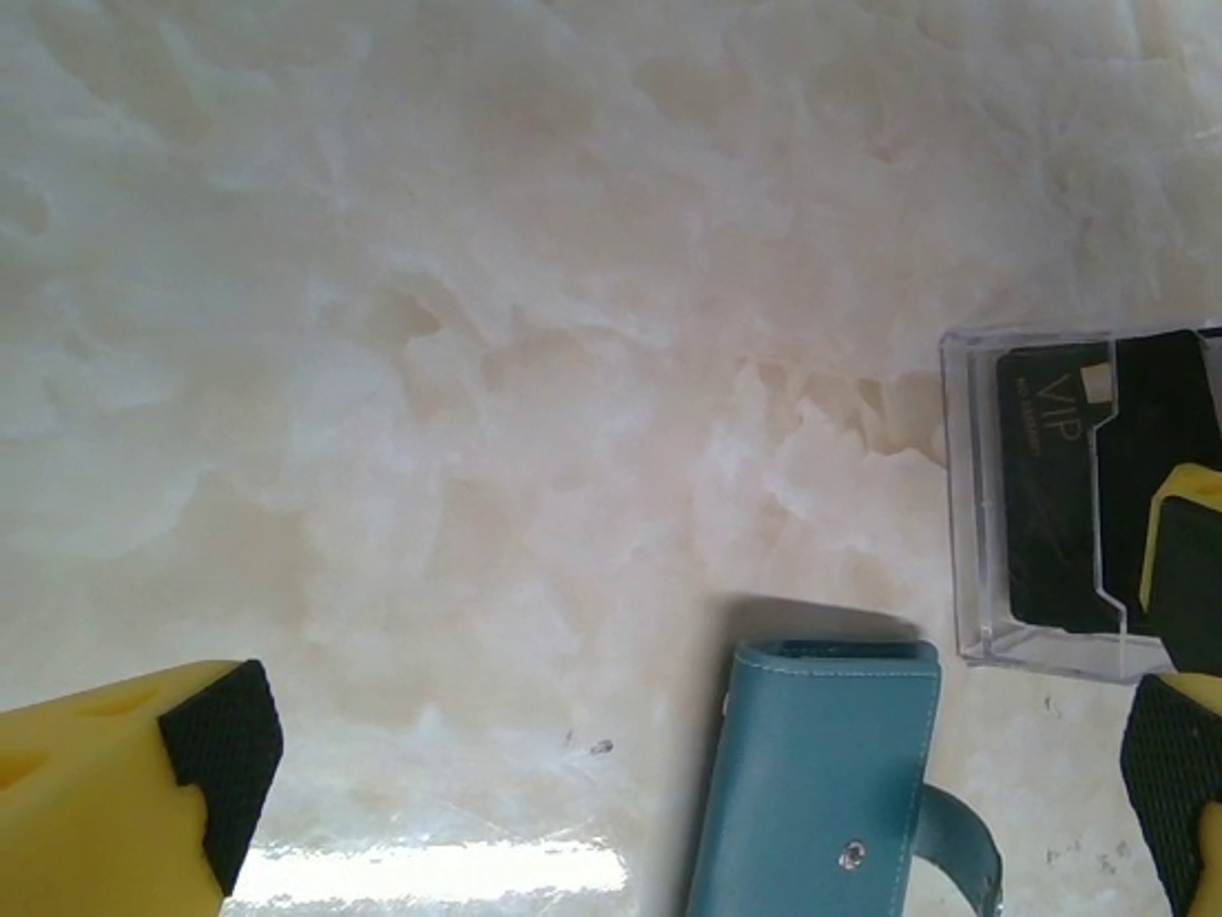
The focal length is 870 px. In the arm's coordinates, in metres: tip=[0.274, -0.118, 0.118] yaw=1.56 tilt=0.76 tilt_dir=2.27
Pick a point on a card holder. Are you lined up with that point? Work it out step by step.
Card holder: at (820, 816)
Spot straight below the gripper: (401, 559)
Error right in the picture ~ 0.102 m
Error up in the picture ~ -0.075 m
Picture right, in the arm's axes = (cos(yaw), sin(yaw)) = (cos(1.56), sin(1.56)) = (0.011, 1.000)
Picture up, in the arm's axes = (-sin(yaw), cos(yaw)) = (-1.000, 0.011)
Move = error right * picture right + error up * picture up = 0.102 * (0.011, 1.000) + (-0.075) * (-1.000, 0.011) = (0.076, 0.101) m
New position = tip + move = (0.274, -0.118) + (0.076, 0.101) = (0.350, -0.017) m
Distance to move = sqrt(0.076**2 + 0.101**2) = 0.126 m
Lined up (within 0.02 m)? 0.126 >= 0.02, so no
